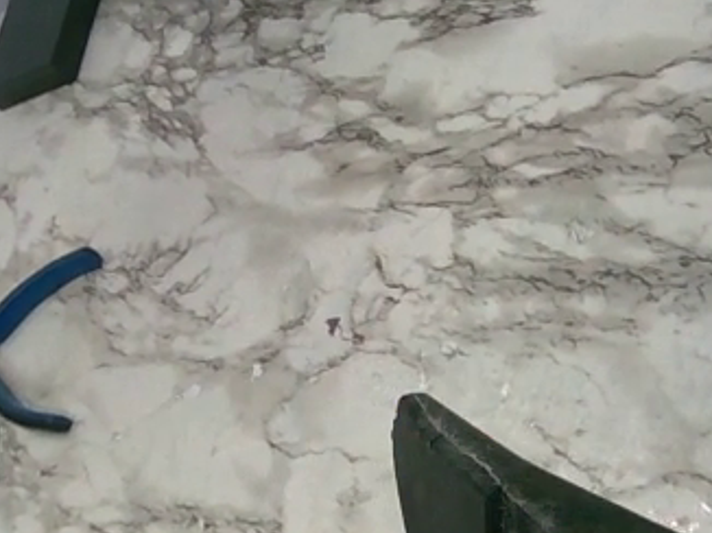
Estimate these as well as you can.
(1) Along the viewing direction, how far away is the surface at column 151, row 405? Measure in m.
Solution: 0.444
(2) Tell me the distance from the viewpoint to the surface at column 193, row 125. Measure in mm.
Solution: 524
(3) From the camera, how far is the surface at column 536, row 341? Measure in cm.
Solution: 34.3
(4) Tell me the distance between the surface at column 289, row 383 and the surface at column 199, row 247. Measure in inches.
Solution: 4.5
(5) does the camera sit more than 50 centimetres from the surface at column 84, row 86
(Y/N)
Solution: Y
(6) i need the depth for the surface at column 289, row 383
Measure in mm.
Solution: 399
